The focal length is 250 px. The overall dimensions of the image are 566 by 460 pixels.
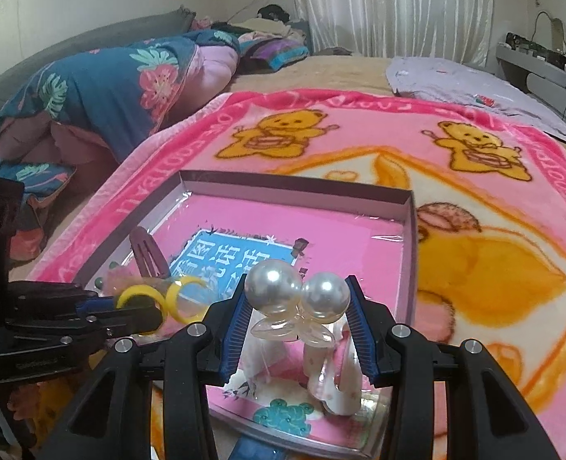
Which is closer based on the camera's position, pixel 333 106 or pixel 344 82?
pixel 333 106

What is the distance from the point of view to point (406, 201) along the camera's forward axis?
226mm

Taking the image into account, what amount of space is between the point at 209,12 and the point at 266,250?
258.2 centimetres

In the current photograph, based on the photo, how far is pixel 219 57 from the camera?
30.68 inches

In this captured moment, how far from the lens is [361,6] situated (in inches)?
62.75

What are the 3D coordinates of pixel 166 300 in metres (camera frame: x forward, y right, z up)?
(0.161, -0.083, -0.050)

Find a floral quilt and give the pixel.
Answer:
(95,89)

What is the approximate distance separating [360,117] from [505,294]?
1.357ft

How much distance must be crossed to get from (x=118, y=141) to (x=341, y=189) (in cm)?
44.6

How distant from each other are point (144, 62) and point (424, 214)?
0.612 metres

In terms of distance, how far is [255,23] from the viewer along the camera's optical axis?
66.25 inches

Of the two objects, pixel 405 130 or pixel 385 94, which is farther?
pixel 385 94

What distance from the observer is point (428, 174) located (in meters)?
0.293

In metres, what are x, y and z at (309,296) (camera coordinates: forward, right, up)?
(0.092, 0.010, -0.025)

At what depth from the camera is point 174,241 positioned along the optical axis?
0.902 feet

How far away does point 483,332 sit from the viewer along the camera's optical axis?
140 mm

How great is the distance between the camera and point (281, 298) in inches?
3.68

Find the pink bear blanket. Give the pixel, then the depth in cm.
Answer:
(507, 262), 17.5 cm

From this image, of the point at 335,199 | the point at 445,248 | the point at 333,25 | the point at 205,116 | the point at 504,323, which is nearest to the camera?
the point at 504,323
